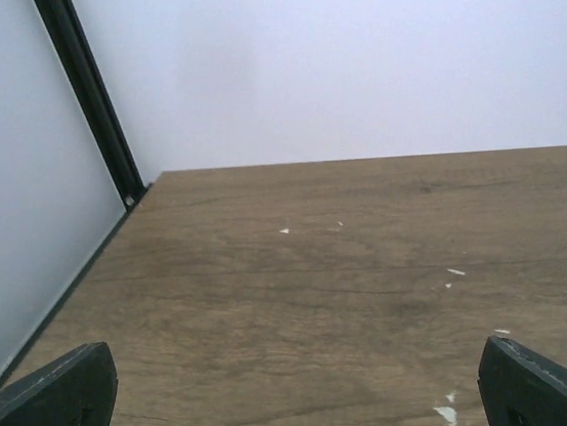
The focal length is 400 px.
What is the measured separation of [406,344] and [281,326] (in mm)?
104

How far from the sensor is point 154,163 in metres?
0.624

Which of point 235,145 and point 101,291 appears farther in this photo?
point 235,145

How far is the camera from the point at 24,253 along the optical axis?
0.440 metres

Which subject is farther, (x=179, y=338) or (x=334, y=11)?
(x=334, y=11)

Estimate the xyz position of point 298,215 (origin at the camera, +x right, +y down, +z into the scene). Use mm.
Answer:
(18, 3, 479)

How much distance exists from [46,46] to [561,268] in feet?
1.995

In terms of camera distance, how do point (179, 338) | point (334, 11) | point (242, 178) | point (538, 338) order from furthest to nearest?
point (242, 178)
point (334, 11)
point (179, 338)
point (538, 338)

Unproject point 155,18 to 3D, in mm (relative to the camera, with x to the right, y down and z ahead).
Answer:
(-159, -241, 502)

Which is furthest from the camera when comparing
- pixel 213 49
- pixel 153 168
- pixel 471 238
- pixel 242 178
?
pixel 153 168

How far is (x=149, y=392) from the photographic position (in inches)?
12.15

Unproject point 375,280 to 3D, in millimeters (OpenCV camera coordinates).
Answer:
(86, 63, 372)

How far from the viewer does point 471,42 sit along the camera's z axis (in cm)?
46.9

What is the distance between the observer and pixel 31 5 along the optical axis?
18.54 inches

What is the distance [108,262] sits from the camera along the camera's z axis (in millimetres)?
455

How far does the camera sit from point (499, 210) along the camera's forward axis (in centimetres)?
42.9

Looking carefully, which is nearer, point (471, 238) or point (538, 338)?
point (538, 338)

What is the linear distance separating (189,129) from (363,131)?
0.248 meters

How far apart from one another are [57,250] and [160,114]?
0.745 feet

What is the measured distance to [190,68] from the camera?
1.743 ft

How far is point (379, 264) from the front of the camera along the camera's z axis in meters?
0.388

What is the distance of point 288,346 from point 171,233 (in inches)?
9.03

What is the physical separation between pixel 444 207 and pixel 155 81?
1.341 feet
